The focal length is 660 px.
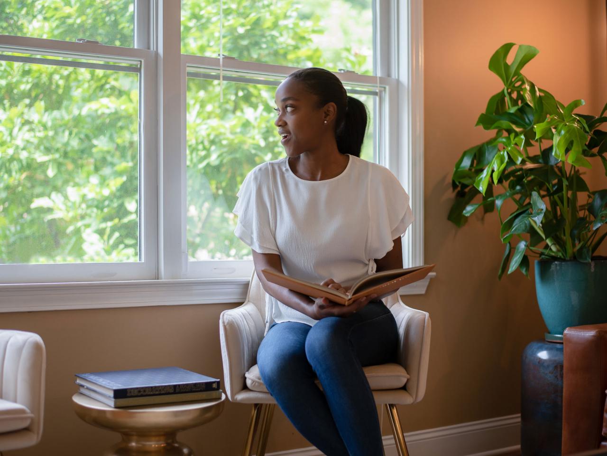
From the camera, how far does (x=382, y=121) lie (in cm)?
279

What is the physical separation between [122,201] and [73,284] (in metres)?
0.36

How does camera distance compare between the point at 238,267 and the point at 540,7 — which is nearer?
the point at 238,267

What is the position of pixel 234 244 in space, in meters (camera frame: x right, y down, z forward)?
(-0.26, 0.06, 2.50)

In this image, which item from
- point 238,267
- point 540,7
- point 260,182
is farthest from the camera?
point 540,7

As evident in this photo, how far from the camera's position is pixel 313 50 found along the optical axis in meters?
2.66

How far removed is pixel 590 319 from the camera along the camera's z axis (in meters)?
2.41

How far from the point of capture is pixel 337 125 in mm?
2170

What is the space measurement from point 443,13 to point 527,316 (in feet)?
4.60

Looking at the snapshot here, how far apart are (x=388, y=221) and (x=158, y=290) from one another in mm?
812

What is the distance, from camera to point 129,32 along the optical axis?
91.9 inches

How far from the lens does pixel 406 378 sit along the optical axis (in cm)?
187

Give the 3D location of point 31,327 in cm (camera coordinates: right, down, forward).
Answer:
(-86, 31, 207)

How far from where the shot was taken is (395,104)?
2.78m

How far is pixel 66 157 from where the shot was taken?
2238 mm

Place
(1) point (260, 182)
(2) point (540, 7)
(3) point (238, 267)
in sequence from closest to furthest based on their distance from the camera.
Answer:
(1) point (260, 182), (3) point (238, 267), (2) point (540, 7)

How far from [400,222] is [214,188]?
0.75 meters

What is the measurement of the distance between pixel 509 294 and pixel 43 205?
1.99 m

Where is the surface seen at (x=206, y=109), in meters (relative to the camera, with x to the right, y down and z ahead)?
(-0.36, -0.44, 2.44)

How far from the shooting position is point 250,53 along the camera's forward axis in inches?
99.7

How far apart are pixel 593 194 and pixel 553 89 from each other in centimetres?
77

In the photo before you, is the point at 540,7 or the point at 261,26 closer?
the point at 261,26

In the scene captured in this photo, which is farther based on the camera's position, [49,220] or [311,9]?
[311,9]
